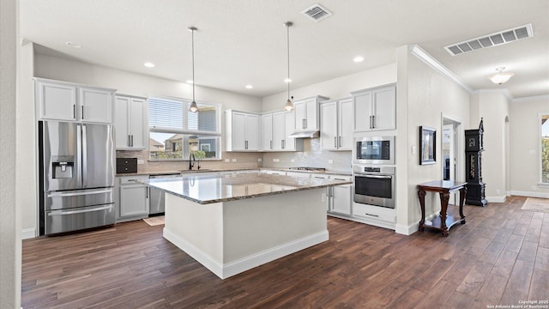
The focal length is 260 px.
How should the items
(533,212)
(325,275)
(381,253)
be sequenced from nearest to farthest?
(325,275), (381,253), (533,212)

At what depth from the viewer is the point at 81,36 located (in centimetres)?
375

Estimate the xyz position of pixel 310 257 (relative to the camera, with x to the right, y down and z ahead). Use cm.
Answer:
(44, 124, 317)

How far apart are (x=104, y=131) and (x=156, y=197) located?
157 centimetres

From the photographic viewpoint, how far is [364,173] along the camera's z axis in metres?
4.69

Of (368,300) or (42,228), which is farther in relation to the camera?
(42,228)

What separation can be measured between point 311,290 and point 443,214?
2.77 meters

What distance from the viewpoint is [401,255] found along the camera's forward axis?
3234 millimetres

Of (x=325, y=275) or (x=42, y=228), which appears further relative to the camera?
(x=42, y=228)

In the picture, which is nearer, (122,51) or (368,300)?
(368,300)

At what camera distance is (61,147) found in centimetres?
411

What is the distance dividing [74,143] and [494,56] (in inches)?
279

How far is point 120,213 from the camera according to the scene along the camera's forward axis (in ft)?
15.8

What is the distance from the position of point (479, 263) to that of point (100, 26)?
548 centimetres

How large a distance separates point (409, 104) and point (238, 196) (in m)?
3.21

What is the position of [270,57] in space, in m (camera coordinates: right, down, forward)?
(-0.07, -1.70, 4.61)

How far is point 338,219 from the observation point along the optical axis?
199 inches

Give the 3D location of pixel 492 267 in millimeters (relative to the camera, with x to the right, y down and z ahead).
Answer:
(2414, 1247, 2896)

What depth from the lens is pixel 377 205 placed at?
4.47 meters

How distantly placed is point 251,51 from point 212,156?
3218 mm

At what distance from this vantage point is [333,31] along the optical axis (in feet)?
11.8

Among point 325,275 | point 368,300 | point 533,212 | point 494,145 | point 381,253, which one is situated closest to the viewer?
point 368,300

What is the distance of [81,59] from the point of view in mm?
4703
